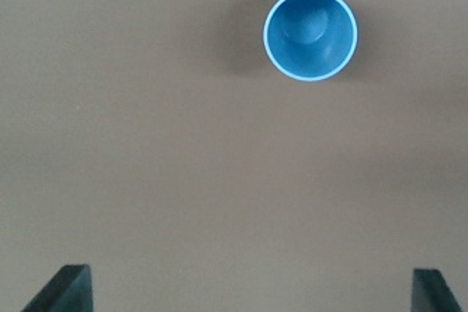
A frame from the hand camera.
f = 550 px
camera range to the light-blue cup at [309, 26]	22 inches.
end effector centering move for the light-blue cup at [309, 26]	1 inch to the right, 3 inches up.
